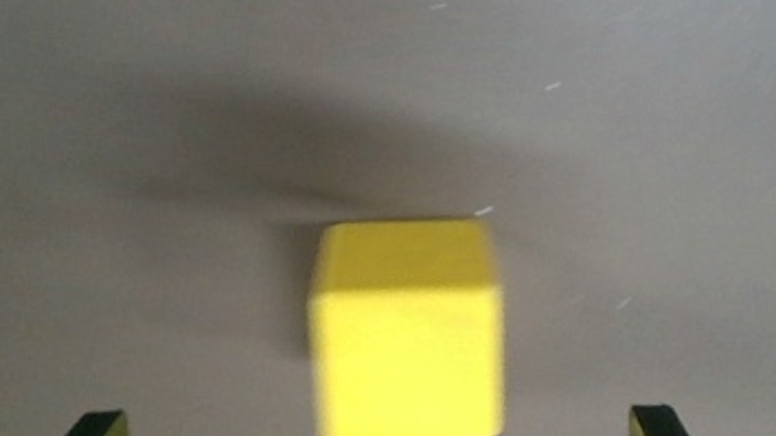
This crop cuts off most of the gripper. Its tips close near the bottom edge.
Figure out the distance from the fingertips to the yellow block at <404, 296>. ~71 mm
